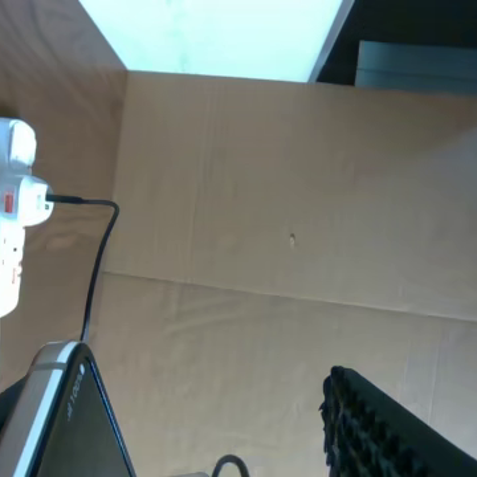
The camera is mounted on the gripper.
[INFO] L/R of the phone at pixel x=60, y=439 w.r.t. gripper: Left
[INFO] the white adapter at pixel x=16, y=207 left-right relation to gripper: Left
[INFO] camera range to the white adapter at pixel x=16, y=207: 0.415m
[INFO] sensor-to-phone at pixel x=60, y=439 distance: 0.075m
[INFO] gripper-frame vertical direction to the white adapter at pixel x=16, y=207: Down
